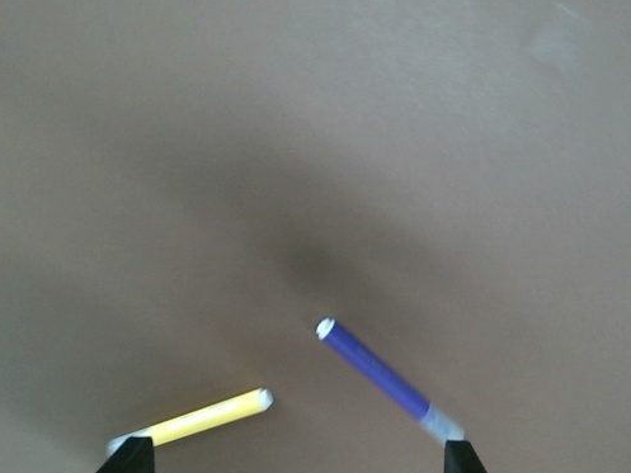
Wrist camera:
Prompt: What's the range from the camera to the point at 566,79 (mm)? Answer in a sentence.
Response: The camera is 281 millimeters from the point at 566,79.

Prompt: Tell me the distance between the point at 532,84 and the point at 278,231. Report lengths in mm. Tell me briefly.
Response: Just about 176 millimeters.

Prompt: what is distance of the point at 389,64 to the camera
Report lengths in mm. Tell me briefly.
Response: 289 millimeters.

